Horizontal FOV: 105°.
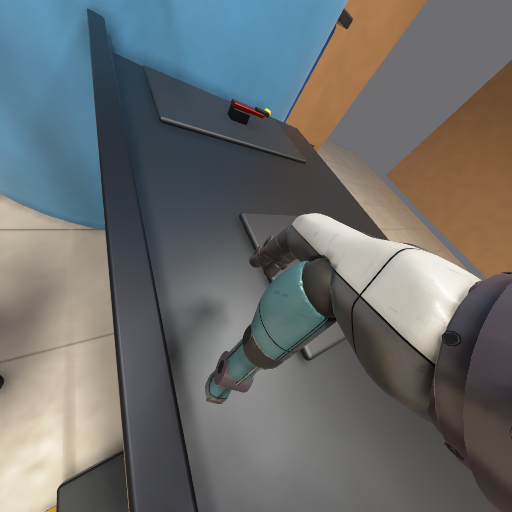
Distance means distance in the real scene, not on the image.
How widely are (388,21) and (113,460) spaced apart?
5.18m

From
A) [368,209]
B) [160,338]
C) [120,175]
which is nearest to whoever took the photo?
[160,338]

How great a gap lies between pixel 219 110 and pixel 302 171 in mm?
379

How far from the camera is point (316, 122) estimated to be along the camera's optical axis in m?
3.76

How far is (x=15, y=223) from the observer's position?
3.342ft

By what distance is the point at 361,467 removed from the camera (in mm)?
270

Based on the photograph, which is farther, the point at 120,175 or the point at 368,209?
the point at 368,209

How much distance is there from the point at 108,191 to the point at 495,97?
8.28 m

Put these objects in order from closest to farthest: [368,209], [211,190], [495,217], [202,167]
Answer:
[211,190]
[202,167]
[368,209]
[495,217]

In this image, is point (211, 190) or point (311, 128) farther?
point (311, 128)

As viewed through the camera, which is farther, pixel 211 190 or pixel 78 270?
pixel 78 270

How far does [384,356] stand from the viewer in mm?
63

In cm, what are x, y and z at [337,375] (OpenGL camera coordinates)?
(13.9, -20.4, -33.5)

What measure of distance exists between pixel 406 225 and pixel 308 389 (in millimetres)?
5299

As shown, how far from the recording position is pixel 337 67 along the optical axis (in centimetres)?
307.0

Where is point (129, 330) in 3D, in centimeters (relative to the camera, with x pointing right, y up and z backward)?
(-11.5, -6.8, -17.9)

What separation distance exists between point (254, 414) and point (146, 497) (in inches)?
5.57

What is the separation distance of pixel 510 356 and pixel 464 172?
25.764 feet

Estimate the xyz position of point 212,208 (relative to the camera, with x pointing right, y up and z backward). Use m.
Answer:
(-0.094, 0.103, -0.426)

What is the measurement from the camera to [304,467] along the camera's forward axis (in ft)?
0.79

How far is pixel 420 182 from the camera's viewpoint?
595.6cm

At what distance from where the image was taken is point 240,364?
0.430 feet

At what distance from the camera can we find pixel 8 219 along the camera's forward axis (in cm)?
101.5
